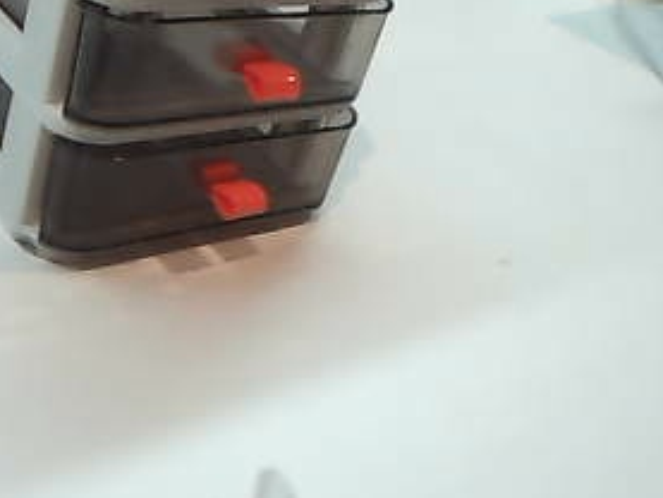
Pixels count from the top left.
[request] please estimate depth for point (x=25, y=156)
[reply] approximately 35.8 centimeters
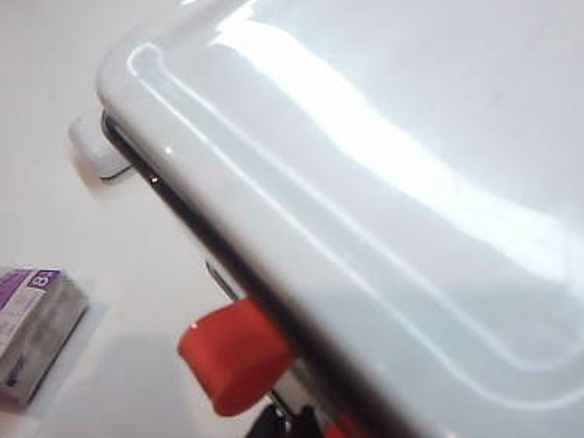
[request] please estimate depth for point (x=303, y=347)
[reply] approximately 8.9 centimeters
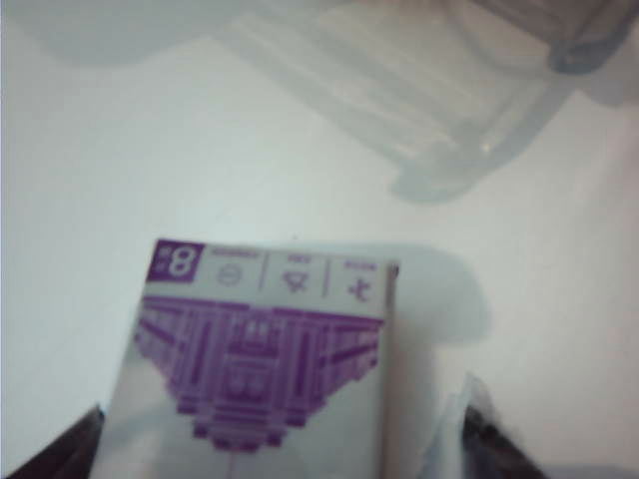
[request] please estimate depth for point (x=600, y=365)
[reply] approximately 11.6 centimeters
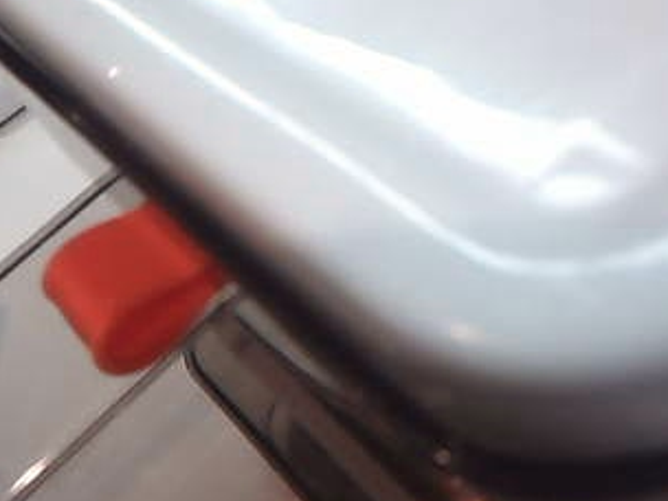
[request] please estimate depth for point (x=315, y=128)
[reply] approximately 7.1 centimeters
